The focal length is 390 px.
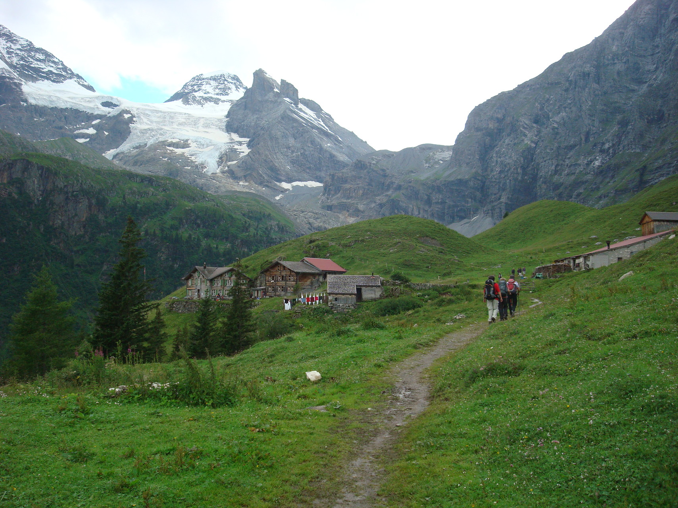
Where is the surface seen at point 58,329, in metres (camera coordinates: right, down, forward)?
(-35.14, 9.53, 48.32)

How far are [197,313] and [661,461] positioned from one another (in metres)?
63.3

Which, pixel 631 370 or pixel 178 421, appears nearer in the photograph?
pixel 631 370

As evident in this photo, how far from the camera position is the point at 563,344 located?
13.6m

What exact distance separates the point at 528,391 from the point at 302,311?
173ft

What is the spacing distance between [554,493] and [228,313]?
3929cm

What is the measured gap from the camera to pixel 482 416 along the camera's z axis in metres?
11.0

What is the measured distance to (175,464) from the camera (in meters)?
8.63

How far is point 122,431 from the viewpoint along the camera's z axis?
1029cm

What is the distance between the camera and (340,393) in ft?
53.2

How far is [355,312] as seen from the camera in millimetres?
56240

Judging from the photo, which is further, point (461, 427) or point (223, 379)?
point (223, 379)

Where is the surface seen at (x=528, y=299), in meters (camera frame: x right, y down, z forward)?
(19.75, 4.78, 40.22)

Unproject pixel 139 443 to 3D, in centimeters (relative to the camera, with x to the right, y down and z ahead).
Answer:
(-500, 477, 966)

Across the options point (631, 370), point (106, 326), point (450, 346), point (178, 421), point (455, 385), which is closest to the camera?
point (631, 370)

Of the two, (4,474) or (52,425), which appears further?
(52,425)

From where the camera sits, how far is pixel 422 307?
4575 cm

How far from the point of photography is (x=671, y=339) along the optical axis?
10540 mm

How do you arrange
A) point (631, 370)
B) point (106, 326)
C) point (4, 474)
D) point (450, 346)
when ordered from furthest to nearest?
point (106, 326) > point (450, 346) > point (631, 370) > point (4, 474)

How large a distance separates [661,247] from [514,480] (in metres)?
30.0

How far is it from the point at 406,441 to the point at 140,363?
2562 cm

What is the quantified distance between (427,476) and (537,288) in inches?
1791

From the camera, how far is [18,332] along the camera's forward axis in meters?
43.8
